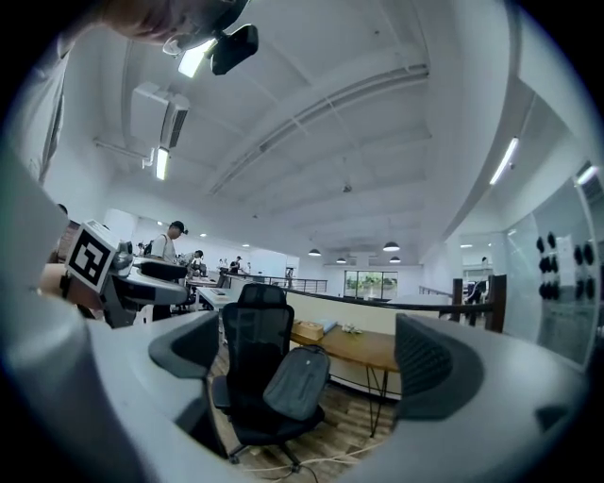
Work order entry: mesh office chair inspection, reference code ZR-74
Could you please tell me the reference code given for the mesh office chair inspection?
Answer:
The reference code is ZR-74.
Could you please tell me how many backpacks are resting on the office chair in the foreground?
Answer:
There is one backpack on the chair.
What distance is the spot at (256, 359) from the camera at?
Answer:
0.79 metres
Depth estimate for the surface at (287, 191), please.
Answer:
4.14 metres
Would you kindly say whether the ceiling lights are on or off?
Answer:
The ceiling lights are on.
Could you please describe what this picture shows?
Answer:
This is a fisheye view of a bright, white-walled workspace with a black mesh office chair, a wooden table, several people working in the background, and a black-and-white marker cube on the left.
